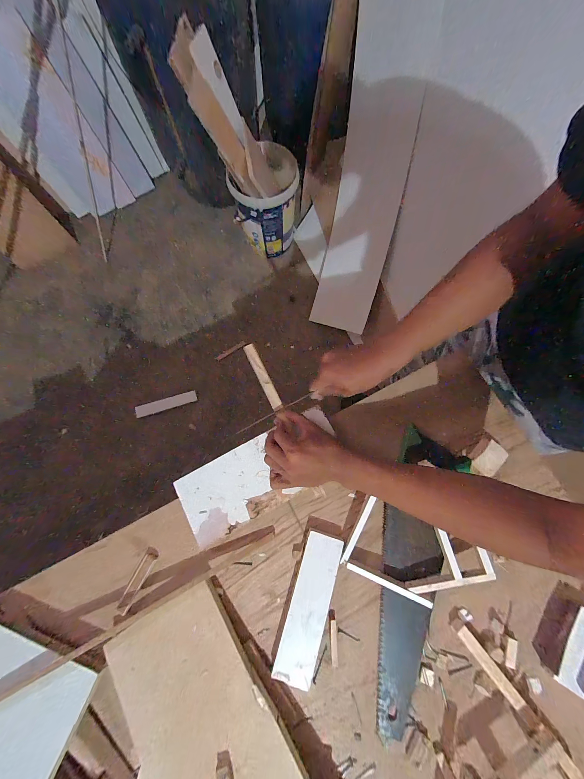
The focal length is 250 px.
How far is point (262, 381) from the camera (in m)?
0.447
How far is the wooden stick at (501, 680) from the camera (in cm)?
36.7
